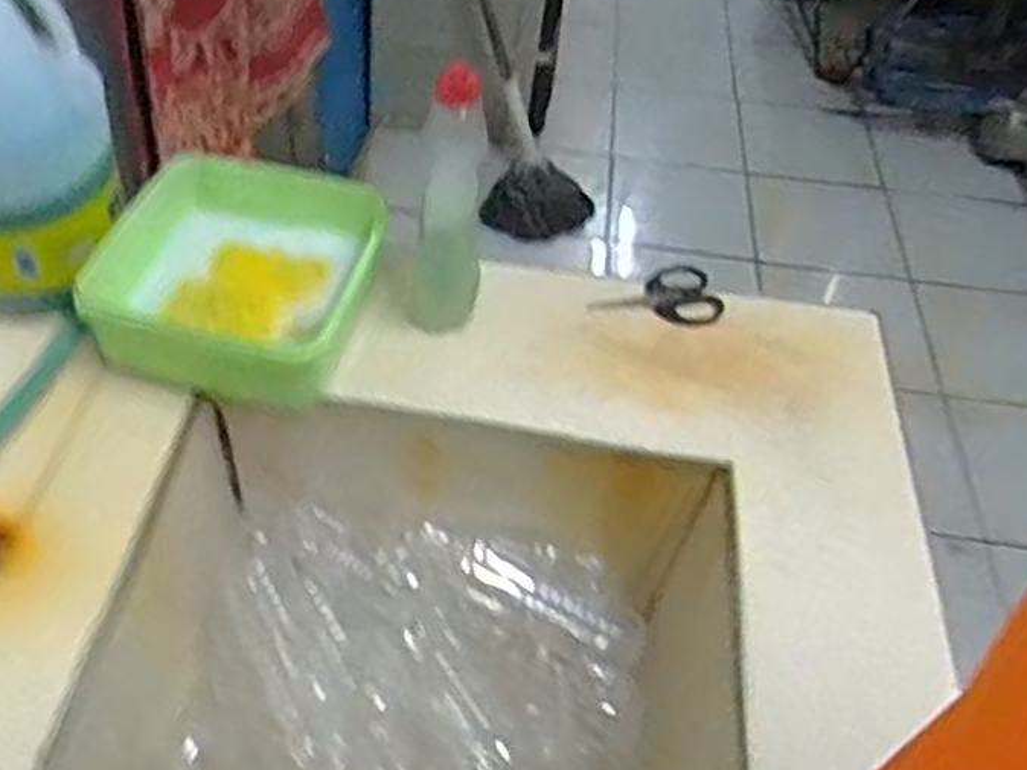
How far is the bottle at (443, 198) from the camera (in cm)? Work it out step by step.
Endpoints: (465, 64), (435, 334)
Physical span ≈ 20.2 cm
Span in pixels = √((465 − 435)² + (334 − 64)²) = 272 px
Focal length ≈ 990 px
Depth = focal length × physical span ÷ span in pixels = 990 × 20.2 ÷ 272 = 73.5 cm
